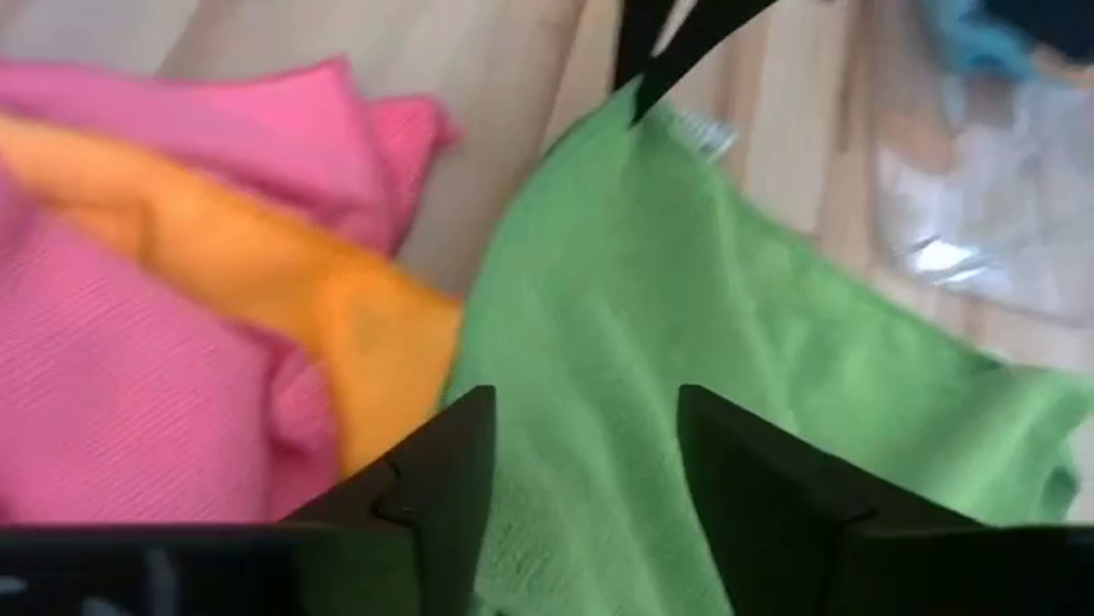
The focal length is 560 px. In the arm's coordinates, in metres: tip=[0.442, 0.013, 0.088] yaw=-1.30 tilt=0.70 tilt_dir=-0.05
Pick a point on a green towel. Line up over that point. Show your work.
Green towel: at (652, 291)
Where the gripper would land: (532, 429)
Gap right in the image ≈ 0.046 m
Gap up in the image ≈ 0.050 m
Image right, in the arm's axes = (cos(yaw), sin(yaw)) = (cos(-1.30), sin(-1.30)) = (0.267, -0.964)
Image up, in the arm's axes = (-sin(yaw), cos(yaw)) = (0.964, 0.267)
Move = gap right × image right + gap up × image up = 0.046 × (0.267, -0.964) + 0.050 × (0.964, 0.267) = (0.060, -0.031) m
Target = tip + move = (0.442, 0.013) + (0.060, -0.031) = (0.502, -0.018) m
Length of the move = √(0.060² + (-0.031)²) = 0.068 m
Already lined up (within 0.02 m)? 0.068 ≥ 0.02, so no
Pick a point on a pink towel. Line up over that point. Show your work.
Pink towel: at (332, 151)
Where the gripper would land: (532, 429)
Gap right in the image ≈ -0.066 m
Gap up in the image ≈ 0.095 m
Image right, in the arm's axes = (cos(yaw), sin(yaw)) = (cos(-1.30), sin(-1.30)) = (0.267, -0.964)
Image up, in the arm's axes = (-sin(yaw), cos(yaw)) = (0.964, 0.267)
Move = gap right × image right + gap up × image up = -0.066 × (0.267, -0.964) + 0.095 × (0.964, 0.267) = (0.074, 0.089) m
Target = tip + move = (0.442, 0.013) + (0.074, 0.089) = (0.516, 0.102) m
Length of the move = √(0.074² + 0.089²) = 0.116 m
Already lined up (within 0.02 m)? 0.116 ≥ 0.02, so no
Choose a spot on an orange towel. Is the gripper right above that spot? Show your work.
Orange towel: at (245, 257)
Where the gripper would land: (532, 429)
Gap right in the image ≈ -0.080 m
Gap up in the image ≈ 0.042 m
Image right, in the arm's axes = (cos(yaw), sin(yaw)) = (cos(-1.30), sin(-1.30)) = (0.267, -0.964)
Image up, in the arm's axes = (-sin(yaw), cos(yaw)) = (0.964, 0.267)
Move = gap right × image right + gap up × image up = -0.080 × (0.267, -0.964) + 0.042 × (0.964, 0.267) = (0.019, 0.088) m
Target = tip + move = (0.442, 0.013) + (0.019, 0.088) = (0.461, 0.101) m
Length of the move = √(0.019² + 0.088²) = 0.090 m
Lined up (within 0.02 m)? 0.090 ≥ 0.02, so no
